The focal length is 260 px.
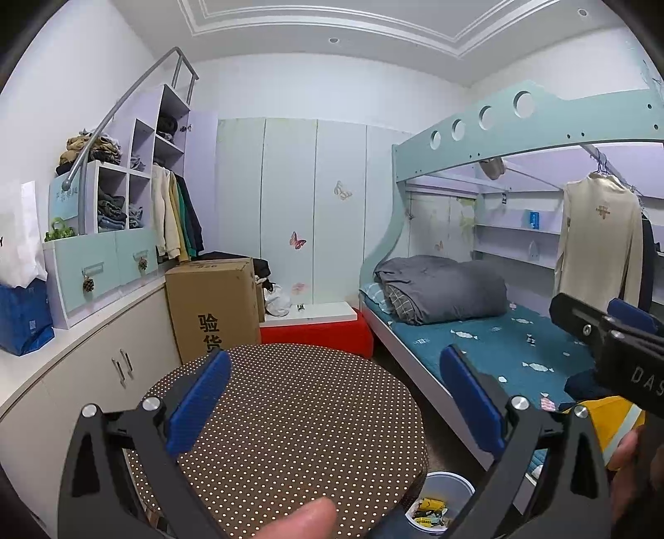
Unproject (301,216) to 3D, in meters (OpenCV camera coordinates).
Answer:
(-0.240, -0.448, 1.856)

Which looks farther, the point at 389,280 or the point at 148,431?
the point at 389,280

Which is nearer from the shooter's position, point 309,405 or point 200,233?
point 309,405

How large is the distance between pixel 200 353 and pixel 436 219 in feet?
6.694

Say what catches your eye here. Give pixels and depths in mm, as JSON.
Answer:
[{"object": "round table", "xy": [290, 414], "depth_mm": 414}]

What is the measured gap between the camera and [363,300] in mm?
1991

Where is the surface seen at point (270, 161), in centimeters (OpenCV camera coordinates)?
(-47.4, -85.4, 172.0)

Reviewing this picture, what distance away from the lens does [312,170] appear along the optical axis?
1796mm

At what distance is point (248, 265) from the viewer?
50.96 inches

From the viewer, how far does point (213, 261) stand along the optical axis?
1.372m

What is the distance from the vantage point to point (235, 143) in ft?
5.343

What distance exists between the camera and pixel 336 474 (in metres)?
0.281

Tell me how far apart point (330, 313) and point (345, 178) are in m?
1.018

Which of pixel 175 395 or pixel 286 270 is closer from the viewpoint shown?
pixel 175 395

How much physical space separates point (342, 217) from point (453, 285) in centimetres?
96.1

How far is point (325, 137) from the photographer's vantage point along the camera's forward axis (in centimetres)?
175.6

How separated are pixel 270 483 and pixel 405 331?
123.8cm

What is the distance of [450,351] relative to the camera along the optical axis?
10.0cm
